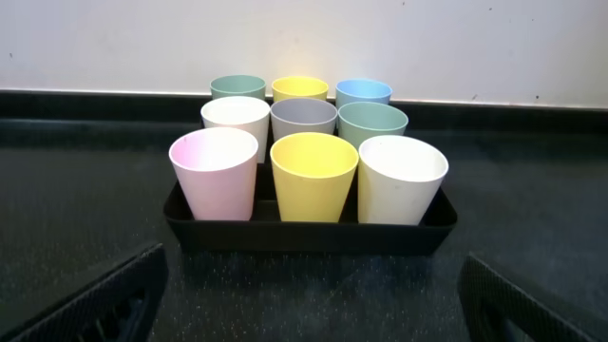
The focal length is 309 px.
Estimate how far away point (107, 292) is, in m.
0.069
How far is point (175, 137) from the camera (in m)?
0.448
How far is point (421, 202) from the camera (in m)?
0.253
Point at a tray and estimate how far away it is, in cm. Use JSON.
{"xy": [304, 234], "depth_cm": 26.5}
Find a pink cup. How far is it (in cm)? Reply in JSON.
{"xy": [218, 173], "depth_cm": 24.5}
